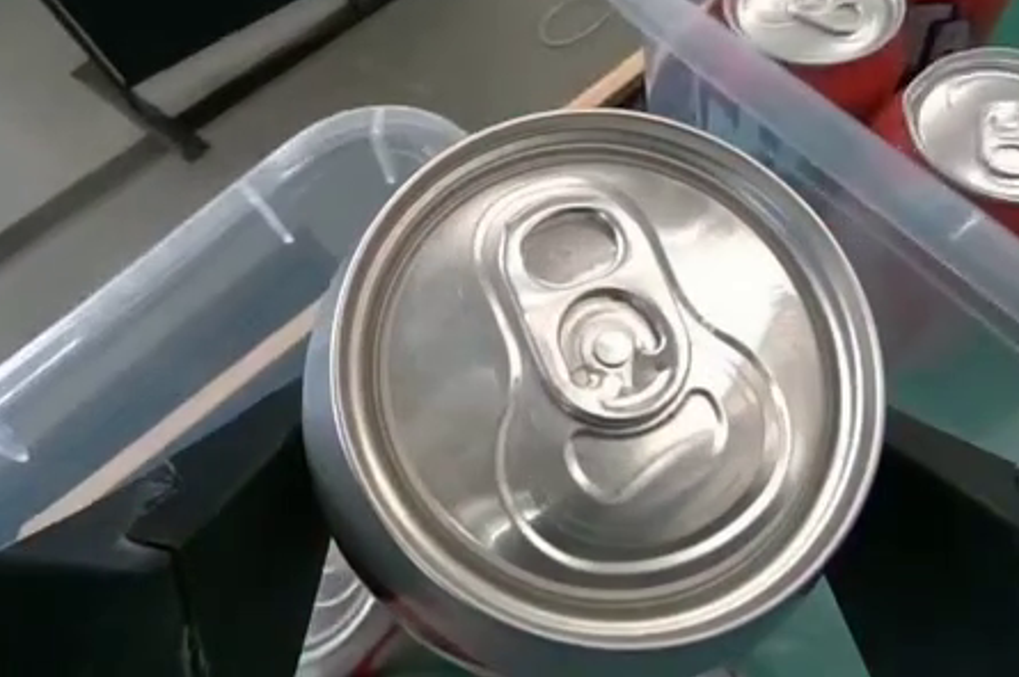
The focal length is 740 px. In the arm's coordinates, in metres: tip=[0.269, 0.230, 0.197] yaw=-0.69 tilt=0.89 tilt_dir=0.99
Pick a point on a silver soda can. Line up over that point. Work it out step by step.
Silver soda can: at (601, 346)
Going straight down, the gripper lands at: (569, 403)
Gap right in the picture: about 0.004 m
Gap up in the picture: about -0.005 m, after correcting for the viewing angle (in raw pixels, the point is above the landing spot)
Picture right, in the arm's axes = (cos(yaw), sin(yaw)) = (cos(-0.69), sin(-0.69)) = (0.771, -0.637)
Picture up, in the arm's axes = (-sin(yaw), cos(yaw)) = (0.637, 0.771)
Move = gap right * picture right + gap up * picture up = 0.004 * (0.771, -0.637) + (-0.005) * (0.637, 0.771) = (0.000, -0.006) m
Goal = tip + move = (0.269, 0.230) + (0.000, -0.006) = (0.269, 0.224) m
Distance to move = sqrt(0.000^2 + (-0.006)^2) = 0.006 m
Already lined up (within 0.02 m)? 0.006 < 0.02, so yes
